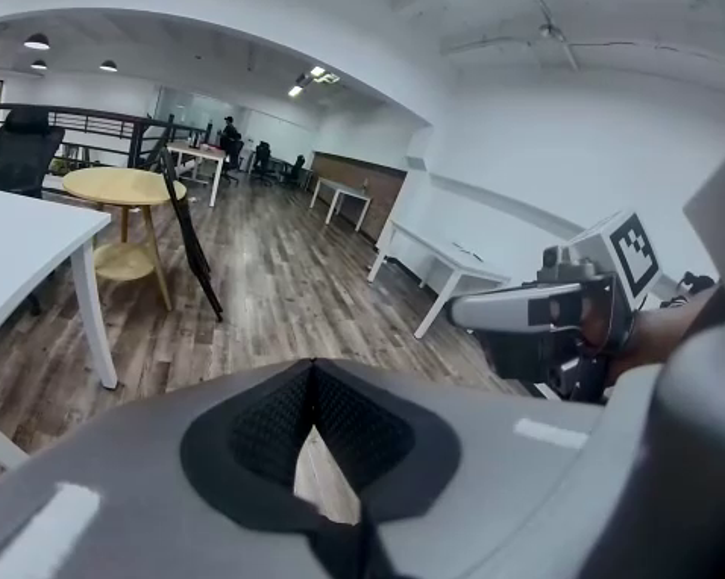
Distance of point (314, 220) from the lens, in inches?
160.6 inches
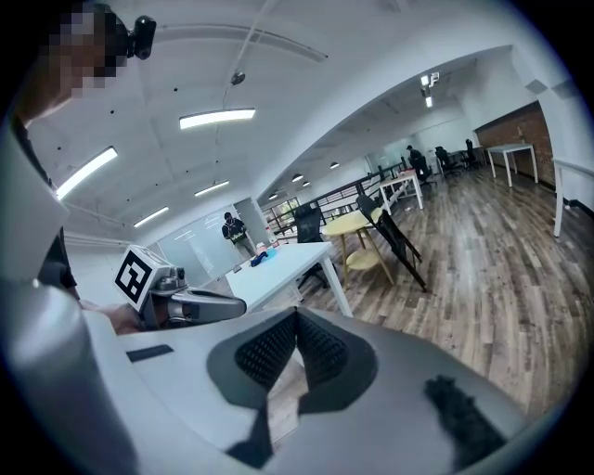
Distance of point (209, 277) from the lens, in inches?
185.3 inches
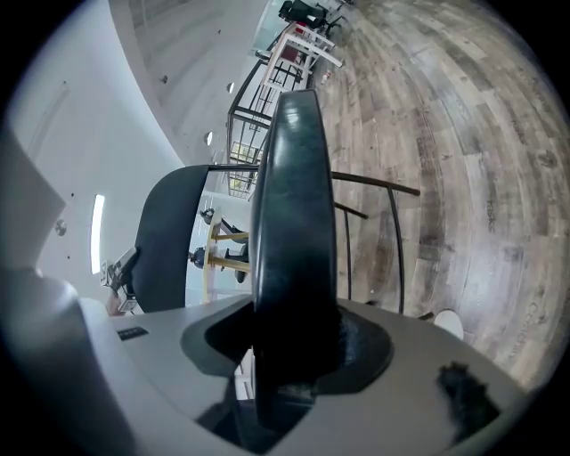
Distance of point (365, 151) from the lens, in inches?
26.4 inches
